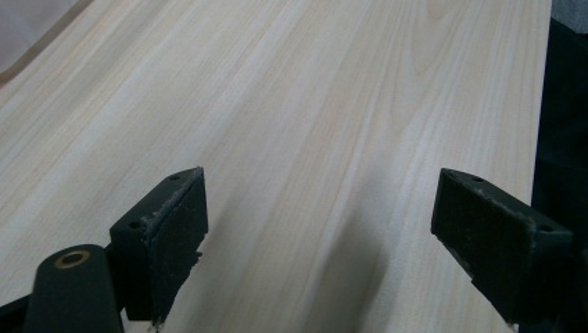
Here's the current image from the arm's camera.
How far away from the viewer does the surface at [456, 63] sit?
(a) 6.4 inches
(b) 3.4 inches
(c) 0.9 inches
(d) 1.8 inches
(a)
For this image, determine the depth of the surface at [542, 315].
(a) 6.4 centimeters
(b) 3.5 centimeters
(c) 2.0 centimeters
(a)
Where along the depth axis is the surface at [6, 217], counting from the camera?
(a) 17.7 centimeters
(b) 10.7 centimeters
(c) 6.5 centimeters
(b)
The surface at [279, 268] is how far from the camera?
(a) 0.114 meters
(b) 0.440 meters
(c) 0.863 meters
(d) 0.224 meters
(a)
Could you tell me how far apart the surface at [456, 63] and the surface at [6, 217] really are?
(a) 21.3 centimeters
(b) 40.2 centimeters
(a)
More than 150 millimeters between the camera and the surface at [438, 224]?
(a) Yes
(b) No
(b)
